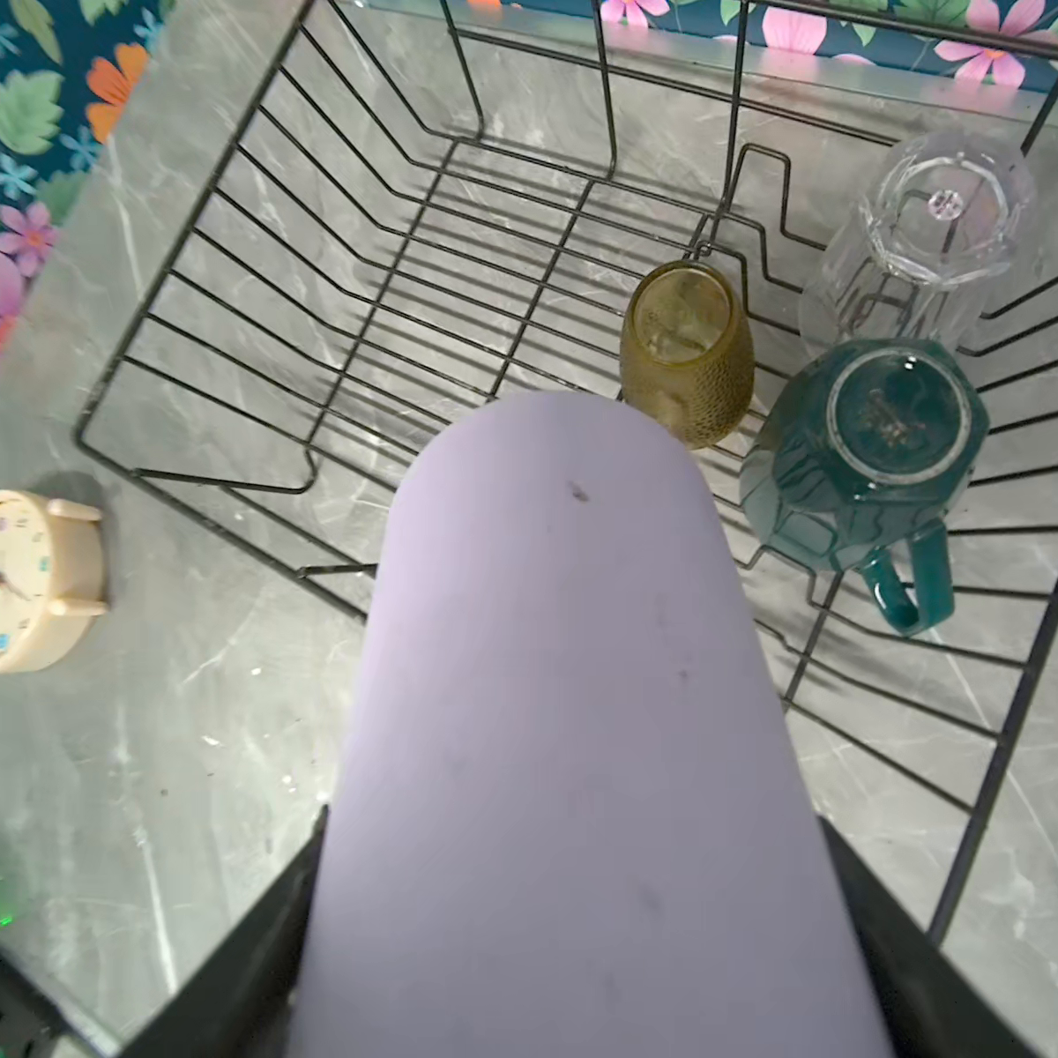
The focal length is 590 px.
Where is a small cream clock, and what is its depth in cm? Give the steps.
Position in the image: (10, 604)
Edge pixels: (2, 491), (14, 672)
Apparent span = sqrt((14 - 2)**2 + (672 - 491)**2) = 181 px
True span ~ 12.7 cm
Depth = focal length * true span / apparent span = 590 * 12.7 / 181 = 41.4 cm
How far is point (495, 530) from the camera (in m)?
0.095
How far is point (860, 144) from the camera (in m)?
0.377
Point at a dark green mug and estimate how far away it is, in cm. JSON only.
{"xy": [856, 468], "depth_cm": 20.8}
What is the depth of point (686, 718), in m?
0.074
